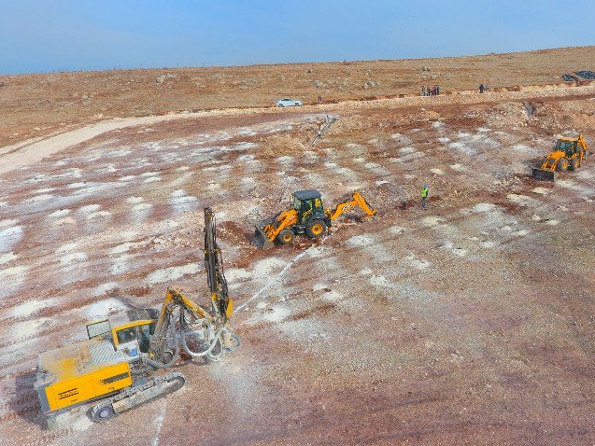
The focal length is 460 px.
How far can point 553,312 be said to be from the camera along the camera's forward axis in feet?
49.7

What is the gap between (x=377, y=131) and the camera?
114ft

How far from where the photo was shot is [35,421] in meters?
11.5

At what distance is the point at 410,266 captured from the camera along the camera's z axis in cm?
1831

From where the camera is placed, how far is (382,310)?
51.2 feet

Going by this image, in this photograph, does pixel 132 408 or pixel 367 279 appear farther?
pixel 367 279

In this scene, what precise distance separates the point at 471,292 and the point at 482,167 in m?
14.4

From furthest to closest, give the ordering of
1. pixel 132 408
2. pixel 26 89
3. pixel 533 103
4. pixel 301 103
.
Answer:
pixel 26 89
pixel 301 103
pixel 533 103
pixel 132 408

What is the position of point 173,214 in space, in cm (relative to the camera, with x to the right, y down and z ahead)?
(-630, -45, 2310)

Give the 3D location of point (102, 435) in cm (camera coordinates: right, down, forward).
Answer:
(-472, 514, 1101)

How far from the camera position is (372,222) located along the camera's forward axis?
22.3 metres

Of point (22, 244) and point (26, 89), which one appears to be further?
point (26, 89)

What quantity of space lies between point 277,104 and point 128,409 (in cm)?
3955

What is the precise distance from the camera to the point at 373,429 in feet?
36.1

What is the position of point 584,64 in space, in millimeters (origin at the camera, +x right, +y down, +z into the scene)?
(42118, -23261, 67369)

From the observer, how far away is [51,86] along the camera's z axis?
63.0 meters

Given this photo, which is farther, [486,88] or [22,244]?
[486,88]

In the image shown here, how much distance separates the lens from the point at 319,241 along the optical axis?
20.5 meters

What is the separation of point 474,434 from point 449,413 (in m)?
0.74

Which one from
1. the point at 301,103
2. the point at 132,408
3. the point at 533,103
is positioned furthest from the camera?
the point at 301,103

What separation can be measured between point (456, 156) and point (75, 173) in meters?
25.0

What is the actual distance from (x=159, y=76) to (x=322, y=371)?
62.9 metres

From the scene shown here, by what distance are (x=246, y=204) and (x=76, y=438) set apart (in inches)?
573
